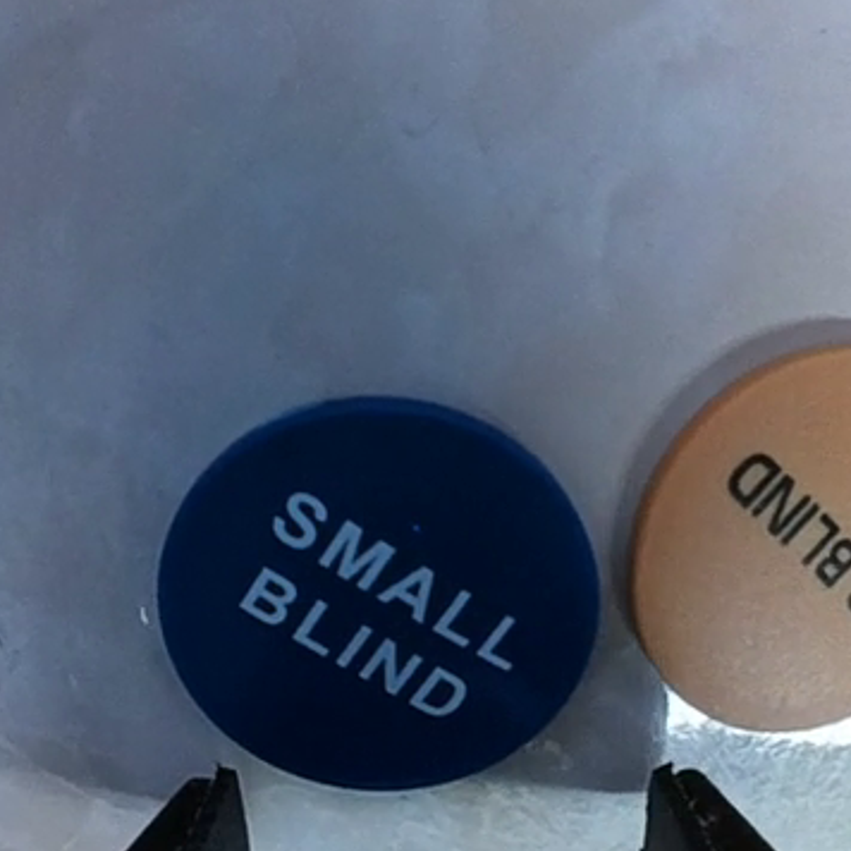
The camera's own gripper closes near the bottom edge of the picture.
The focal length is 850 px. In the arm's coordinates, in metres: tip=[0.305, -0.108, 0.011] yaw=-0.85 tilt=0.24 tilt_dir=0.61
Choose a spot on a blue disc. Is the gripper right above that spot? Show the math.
Blue disc: at (378, 582)
Going straight down, the gripper lands at: (441, 792)
Offset right in the picture ≈ -0.006 m
Offset up in the picture ≈ 0.032 m
Picture right, in the arm's axes = (cos(yaw), sin(yaw)) = (cos(-0.85), sin(-0.85)) = (0.660, -0.751)
Picture up, in the arm's axes = (-sin(yaw), cos(yaw)) = (0.751, 0.660)
Move = offset right × picture right + offset up × picture up = -0.006 × (0.660, -0.751) + 0.032 × (0.751, 0.660) = (0.020, 0.026) m
Target = tip + move = (0.305, -0.108) + (0.020, 0.026) = (0.325, -0.082) m
Distance to move = √(0.020² + 0.026²) = 0.033 m
Lined up (within 0.02 m)? 0.033 ≥ 0.02, so no
